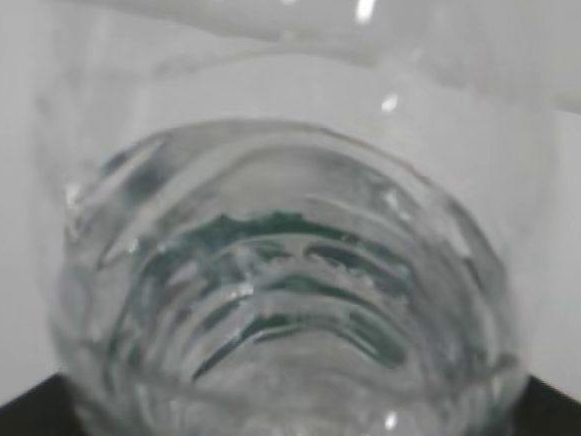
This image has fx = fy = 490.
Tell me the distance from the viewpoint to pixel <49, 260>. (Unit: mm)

Maybe 182 mm.

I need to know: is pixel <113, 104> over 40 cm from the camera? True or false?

false

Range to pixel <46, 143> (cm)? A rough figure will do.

Estimated at 23 cm.

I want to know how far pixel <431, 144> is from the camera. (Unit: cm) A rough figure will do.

Somewhere near 28 cm.

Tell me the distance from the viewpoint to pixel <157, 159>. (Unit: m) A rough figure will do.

I'd estimate 0.24 m.

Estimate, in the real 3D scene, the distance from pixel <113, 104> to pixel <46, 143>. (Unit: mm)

About 45 mm apart.

